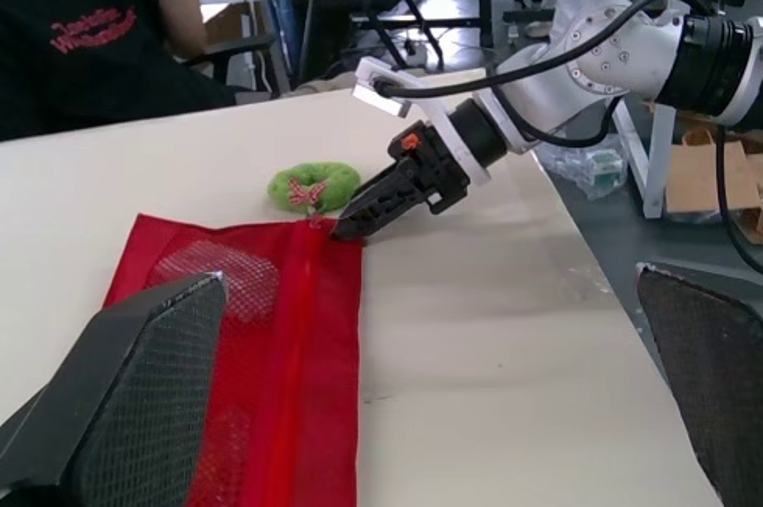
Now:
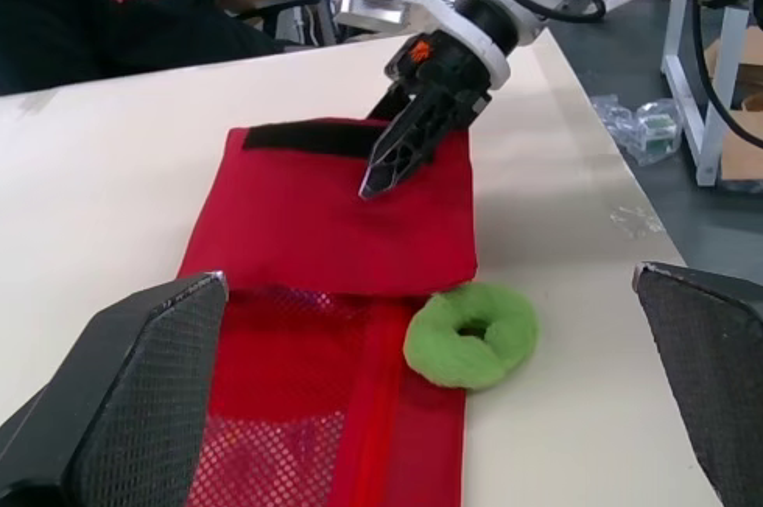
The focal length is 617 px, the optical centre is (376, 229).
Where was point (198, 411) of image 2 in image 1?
on the gripper
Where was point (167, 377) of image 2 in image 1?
on the gripper
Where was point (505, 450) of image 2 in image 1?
out of view
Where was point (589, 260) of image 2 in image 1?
[540, 323]
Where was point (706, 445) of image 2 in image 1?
on the gripper
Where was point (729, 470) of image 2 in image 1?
on the gripper
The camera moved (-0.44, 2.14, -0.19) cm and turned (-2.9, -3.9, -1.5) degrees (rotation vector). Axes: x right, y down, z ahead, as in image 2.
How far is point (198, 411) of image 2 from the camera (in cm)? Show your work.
In image 1: it moves with the camera, so can't triangulate
Depth ≈ 8.8 cm
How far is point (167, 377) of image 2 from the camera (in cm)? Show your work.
In image 1: it moves with the camera, so can't triangulate
Depth ≈ 7.6 cm
